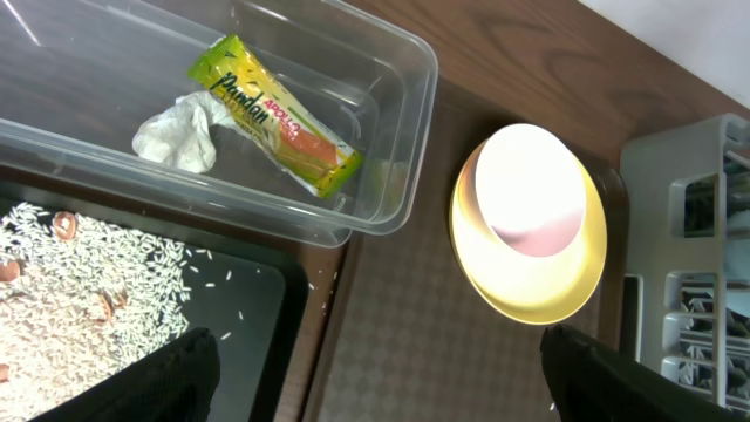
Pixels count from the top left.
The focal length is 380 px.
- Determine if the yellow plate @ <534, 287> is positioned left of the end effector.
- no
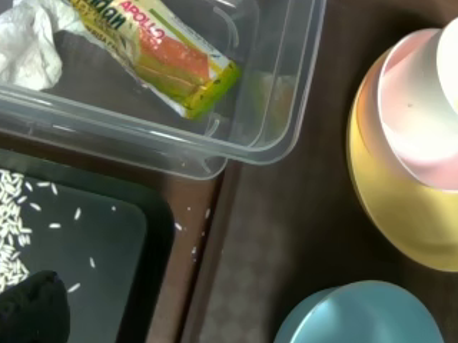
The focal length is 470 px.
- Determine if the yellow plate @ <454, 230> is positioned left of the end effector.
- no
